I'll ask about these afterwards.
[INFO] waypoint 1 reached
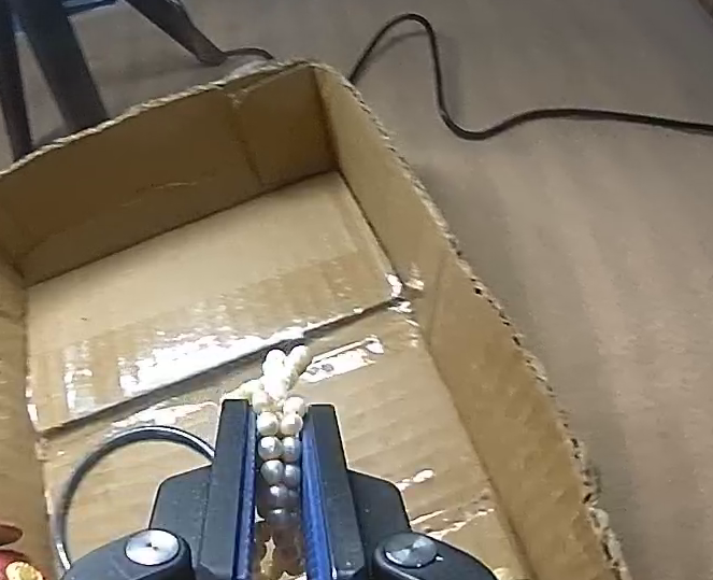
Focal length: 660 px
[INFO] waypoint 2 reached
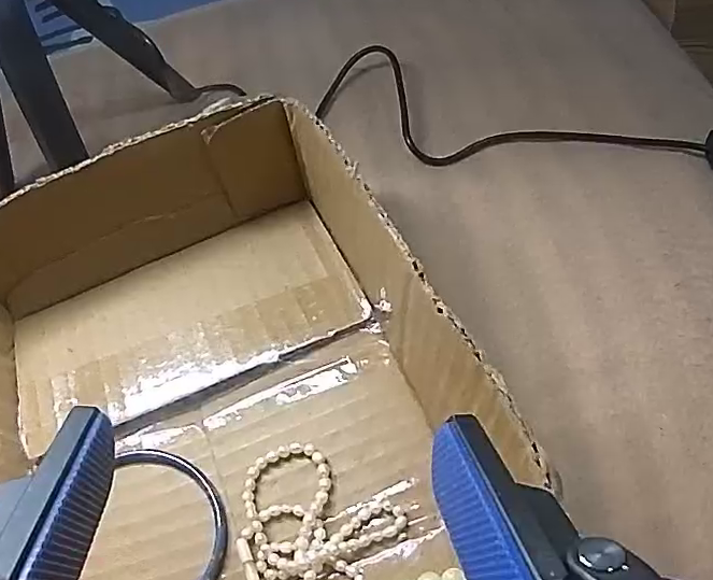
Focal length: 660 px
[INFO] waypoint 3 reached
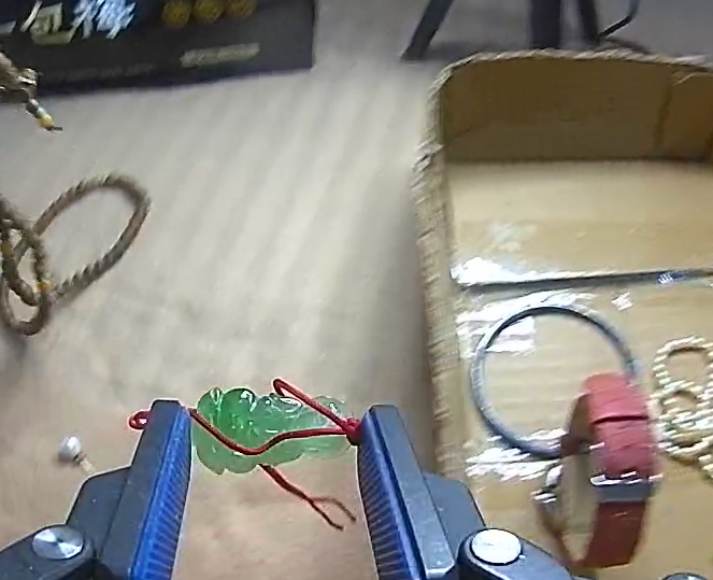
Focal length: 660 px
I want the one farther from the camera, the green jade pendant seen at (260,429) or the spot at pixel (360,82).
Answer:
The spot at pixel (360,82).
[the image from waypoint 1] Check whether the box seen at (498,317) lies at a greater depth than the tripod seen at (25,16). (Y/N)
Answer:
N.
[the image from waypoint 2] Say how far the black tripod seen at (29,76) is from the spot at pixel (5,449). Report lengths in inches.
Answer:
6.2 inches.
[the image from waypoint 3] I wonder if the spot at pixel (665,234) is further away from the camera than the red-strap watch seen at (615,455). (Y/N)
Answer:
Y.
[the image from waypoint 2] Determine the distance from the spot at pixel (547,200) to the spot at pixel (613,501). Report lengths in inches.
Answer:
5.4 inches.
